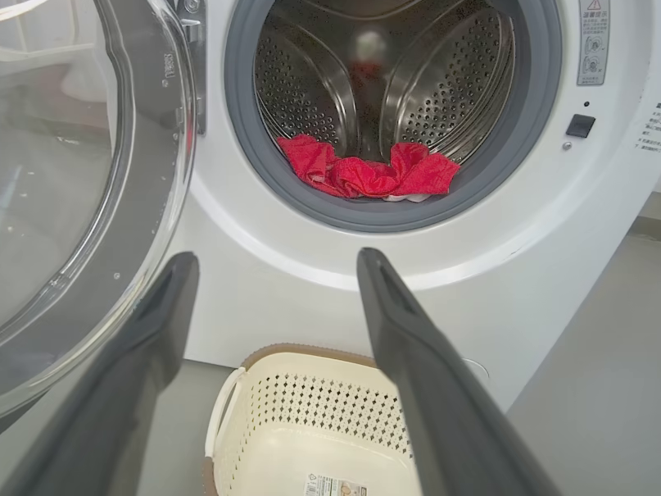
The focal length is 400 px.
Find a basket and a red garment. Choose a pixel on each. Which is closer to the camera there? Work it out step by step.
Basket: pixel (306, 431), depth ≈ 59.8 cm
Red garment: pixel (418, 173), depth ≈ 52.3 cm
Comparison: 52.3 < 59.8
Closer to the camera: red garment
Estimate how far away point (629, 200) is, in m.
0.430
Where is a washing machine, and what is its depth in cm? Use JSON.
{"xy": [237, 15], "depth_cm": 43.4}
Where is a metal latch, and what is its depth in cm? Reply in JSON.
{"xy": [193, 1], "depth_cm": 42.9}
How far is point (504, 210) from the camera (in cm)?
48.2
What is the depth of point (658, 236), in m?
1.271
